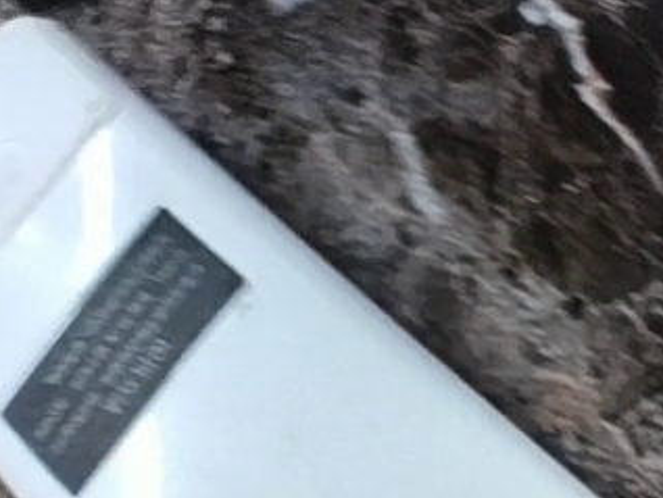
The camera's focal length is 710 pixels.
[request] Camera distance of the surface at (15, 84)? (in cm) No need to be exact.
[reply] 10 cm
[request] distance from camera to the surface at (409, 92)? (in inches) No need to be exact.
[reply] 4 in
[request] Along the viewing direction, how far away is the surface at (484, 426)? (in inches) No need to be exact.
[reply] 3 in
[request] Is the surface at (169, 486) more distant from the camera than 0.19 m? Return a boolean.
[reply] False
